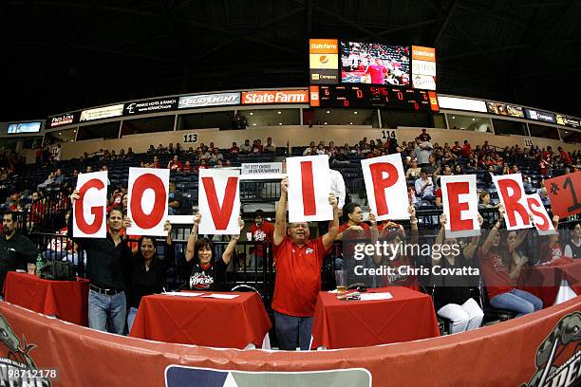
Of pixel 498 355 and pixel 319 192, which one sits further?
pixel 319 192

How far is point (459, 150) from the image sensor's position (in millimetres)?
17531

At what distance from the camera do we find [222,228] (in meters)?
3.57

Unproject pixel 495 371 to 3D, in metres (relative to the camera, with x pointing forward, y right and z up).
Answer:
(1.49, 0.87, -0.76)

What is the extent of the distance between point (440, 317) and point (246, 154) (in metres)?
12.9

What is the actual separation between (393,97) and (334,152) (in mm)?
3928

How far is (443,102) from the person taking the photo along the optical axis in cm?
1994

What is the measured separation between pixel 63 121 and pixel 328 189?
24.5m

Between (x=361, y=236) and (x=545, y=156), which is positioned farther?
(x=545, y=156)

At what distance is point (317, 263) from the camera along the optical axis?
336cm

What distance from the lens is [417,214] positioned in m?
5.41

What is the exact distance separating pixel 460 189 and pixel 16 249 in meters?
5.65

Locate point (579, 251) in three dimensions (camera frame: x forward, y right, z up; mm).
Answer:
(4887, 4036, -815)

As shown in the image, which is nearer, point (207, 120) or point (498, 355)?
point (498, 355)

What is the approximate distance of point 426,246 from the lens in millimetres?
4047

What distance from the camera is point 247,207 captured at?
1015 centimetres

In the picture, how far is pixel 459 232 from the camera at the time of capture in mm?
3873

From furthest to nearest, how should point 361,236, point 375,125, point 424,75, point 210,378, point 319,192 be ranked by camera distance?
point 375,125 → point 424,75 → point 361,236 → point 319,192 → point 210,378

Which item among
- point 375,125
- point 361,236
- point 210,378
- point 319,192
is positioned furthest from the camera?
point 375,125

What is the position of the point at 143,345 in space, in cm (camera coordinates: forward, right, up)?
(147, -62, -64)

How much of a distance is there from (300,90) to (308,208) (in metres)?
17.0

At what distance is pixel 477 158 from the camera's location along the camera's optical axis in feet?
52.6

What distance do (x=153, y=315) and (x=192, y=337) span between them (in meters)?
0.37
